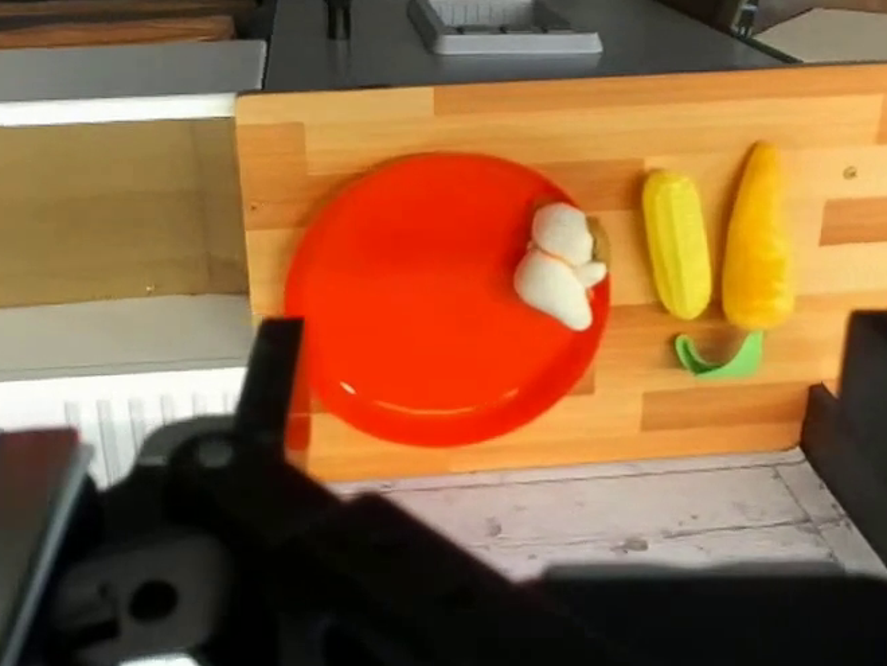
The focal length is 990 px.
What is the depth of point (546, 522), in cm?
59.9
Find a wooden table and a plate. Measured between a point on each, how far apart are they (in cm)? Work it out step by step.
Wooden table: pixel (347, 124), depth ≈ 53.2 cm
Plate: pixel (413, 293), depth ≈ 56.5 cm
Gap across the image ≈ 10.0 cm
Depth gap = 56.5 - 53.2 = 3.3 cm
Total distance = sqrt(gap across the image^2 + depth gap^2) = sqrt(10.0^2 + 3.3^2) = 10.5 cm
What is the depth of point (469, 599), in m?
0.082
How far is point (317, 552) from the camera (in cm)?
9.0
